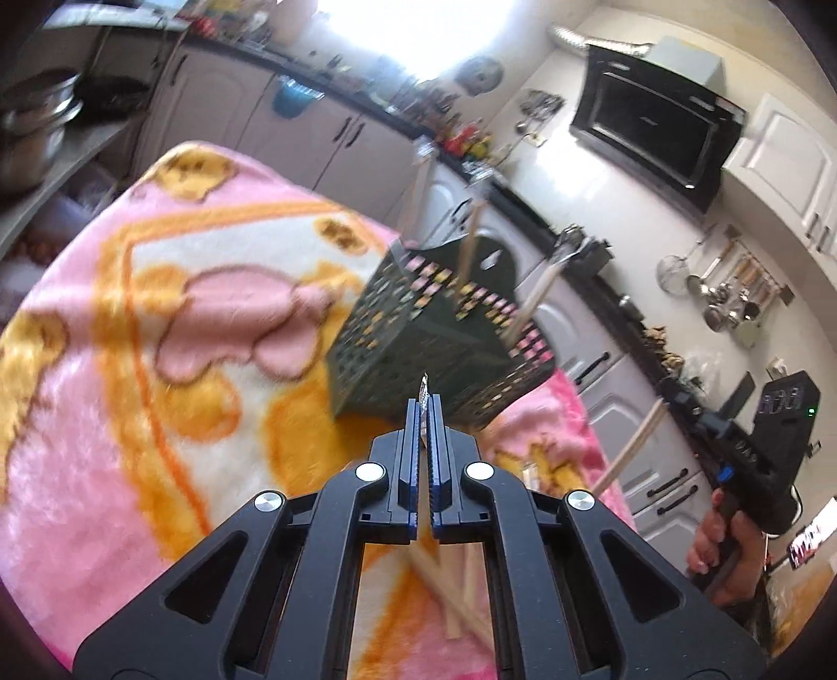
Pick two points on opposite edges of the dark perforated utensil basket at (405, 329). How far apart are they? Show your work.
True span ≈ 13.9 cm
Edges: (435, 248), (443, 410)
Span in pixels = √((443 − 435)² + (410 − 248)²) = 162 px
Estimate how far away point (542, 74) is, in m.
1.548
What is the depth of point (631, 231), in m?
1.177
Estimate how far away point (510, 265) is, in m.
0.276
